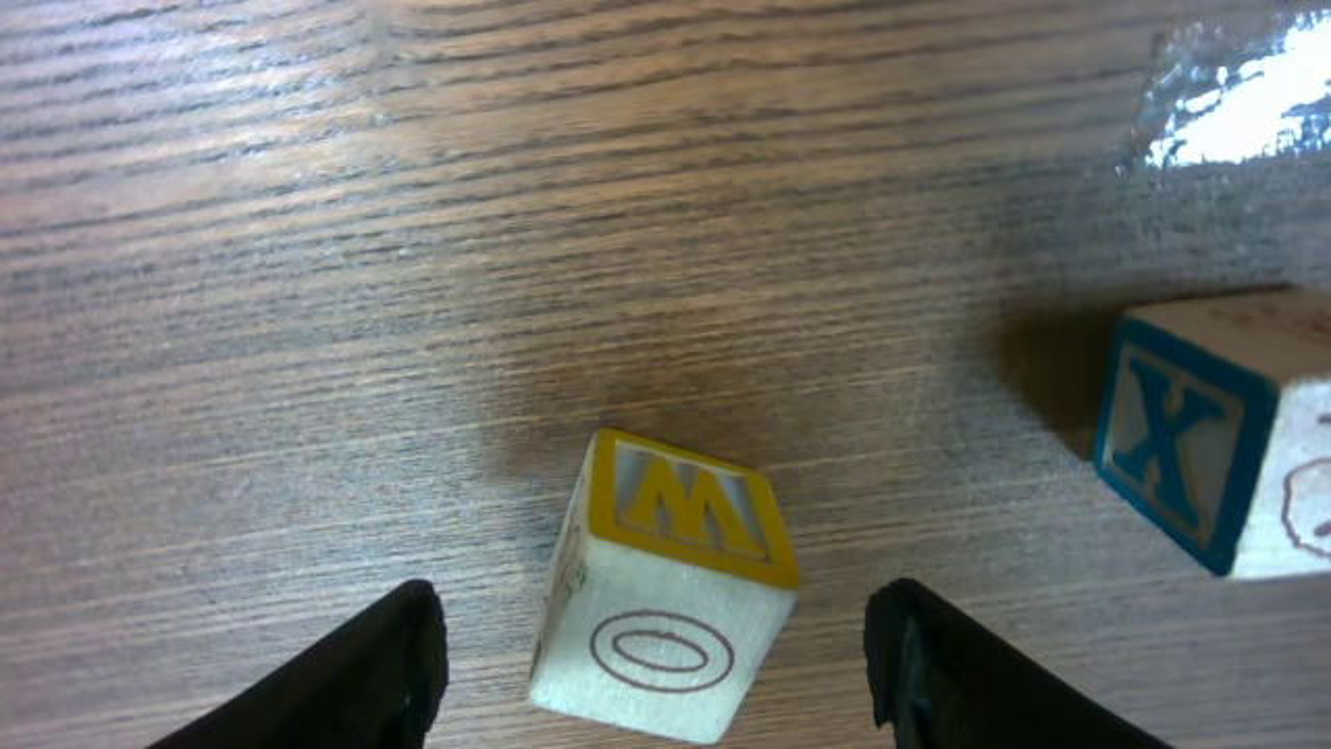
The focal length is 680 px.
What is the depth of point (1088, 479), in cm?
11.8
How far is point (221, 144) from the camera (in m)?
0.093
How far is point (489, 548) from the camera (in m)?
0.120
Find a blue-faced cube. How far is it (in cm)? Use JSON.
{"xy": [1213, 440], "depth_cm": 9.0}
